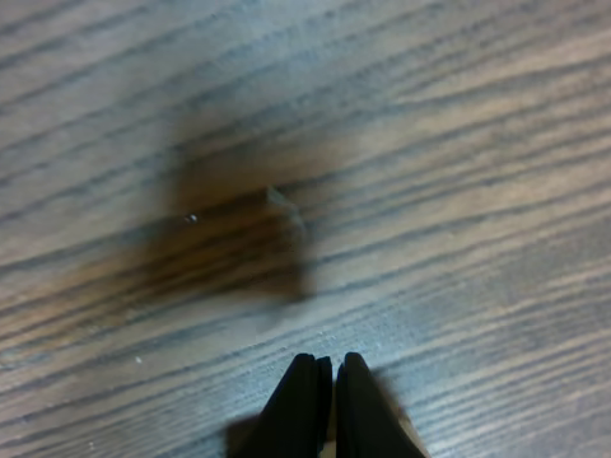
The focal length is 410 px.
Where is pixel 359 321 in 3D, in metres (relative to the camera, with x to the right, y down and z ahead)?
(0.016, 0.027, 0.119)

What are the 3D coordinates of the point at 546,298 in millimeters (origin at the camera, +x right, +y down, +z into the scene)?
(75, 22, 126)

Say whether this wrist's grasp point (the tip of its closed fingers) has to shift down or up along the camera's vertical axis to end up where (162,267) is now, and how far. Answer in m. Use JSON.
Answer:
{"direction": "up", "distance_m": 0.024}

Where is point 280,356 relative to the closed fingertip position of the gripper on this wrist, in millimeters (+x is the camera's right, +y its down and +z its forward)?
(-9, 3, 23)

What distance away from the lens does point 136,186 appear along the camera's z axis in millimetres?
103

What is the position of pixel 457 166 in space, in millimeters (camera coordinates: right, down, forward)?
(42, -17, 113)

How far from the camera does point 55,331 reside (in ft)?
0.357

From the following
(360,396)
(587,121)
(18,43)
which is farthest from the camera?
(587,121)

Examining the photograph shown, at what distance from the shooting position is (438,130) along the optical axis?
11.0 centimetres

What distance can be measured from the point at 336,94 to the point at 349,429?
0.077m

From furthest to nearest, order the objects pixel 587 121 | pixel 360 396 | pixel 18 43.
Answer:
pixel 587 121 → pixel 18 43 → pixel 360 396

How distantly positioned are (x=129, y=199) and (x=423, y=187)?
0.077 metres

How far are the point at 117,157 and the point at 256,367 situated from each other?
67 mm

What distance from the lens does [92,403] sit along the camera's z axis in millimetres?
114

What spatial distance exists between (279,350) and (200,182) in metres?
0.052

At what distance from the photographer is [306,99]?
0.341 feet

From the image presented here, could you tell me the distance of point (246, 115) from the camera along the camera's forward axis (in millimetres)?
103

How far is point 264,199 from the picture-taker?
0.354ft

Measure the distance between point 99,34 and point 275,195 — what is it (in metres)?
0.055

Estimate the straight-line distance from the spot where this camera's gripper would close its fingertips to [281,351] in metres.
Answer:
0.025

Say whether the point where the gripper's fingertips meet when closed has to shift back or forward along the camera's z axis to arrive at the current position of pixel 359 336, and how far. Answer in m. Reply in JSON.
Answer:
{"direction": "forward", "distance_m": 0.025}

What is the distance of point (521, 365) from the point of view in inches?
5.12

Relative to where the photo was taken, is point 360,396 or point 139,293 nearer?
point 360,396

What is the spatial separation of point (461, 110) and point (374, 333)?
6.7cm

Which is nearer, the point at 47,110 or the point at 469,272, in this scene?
the point at 47,110

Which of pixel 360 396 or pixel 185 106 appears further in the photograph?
pixel 185 106

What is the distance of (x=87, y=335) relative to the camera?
0.110 m
